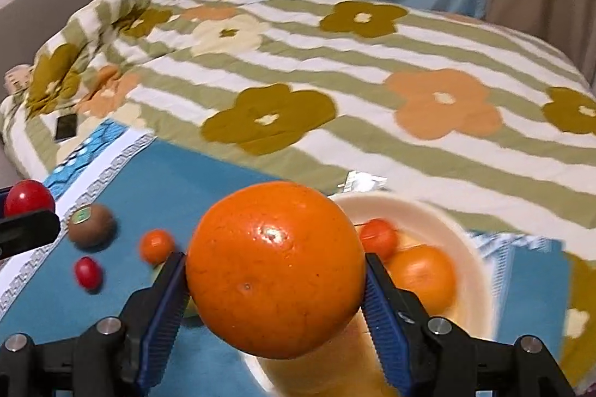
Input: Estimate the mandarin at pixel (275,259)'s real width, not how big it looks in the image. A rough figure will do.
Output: 5 cm
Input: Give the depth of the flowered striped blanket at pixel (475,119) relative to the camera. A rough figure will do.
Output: 62 cm
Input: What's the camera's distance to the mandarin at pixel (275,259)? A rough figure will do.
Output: 9 cm
